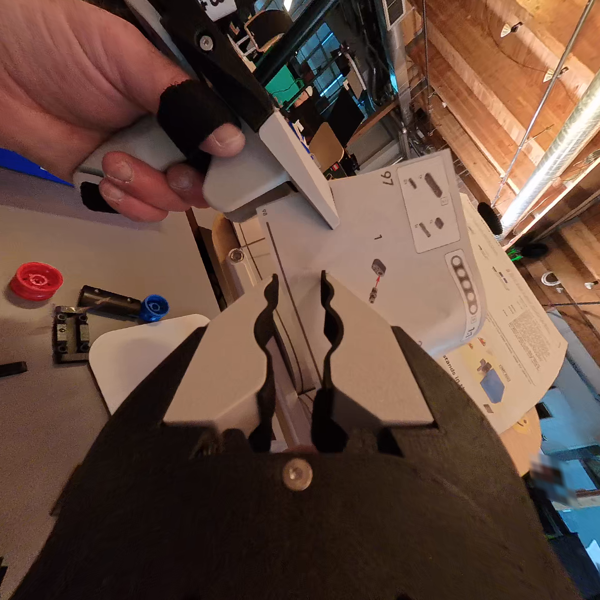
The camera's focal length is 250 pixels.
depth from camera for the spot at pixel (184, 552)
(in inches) The depth of the spot at pixel (184, 552) is 1.6 inches.
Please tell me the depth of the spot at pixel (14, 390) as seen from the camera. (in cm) The spot at pixel (14, 390) lies at roughly 19.9 centimeters from the camera.
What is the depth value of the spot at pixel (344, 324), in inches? The camera sees the spot at pixel (344, 324) at a depth of 3.7 inches.
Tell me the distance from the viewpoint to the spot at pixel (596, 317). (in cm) The spot at pixel (596, 317) sits 455.5 centimeters from the camera.
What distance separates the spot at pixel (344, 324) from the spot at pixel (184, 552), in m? Measured in 3D, the distance from the spot at pixel (344, 324) to the spot at pixel (184, 552) is 0.072 meters.
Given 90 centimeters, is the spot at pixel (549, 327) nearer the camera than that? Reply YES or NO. YES
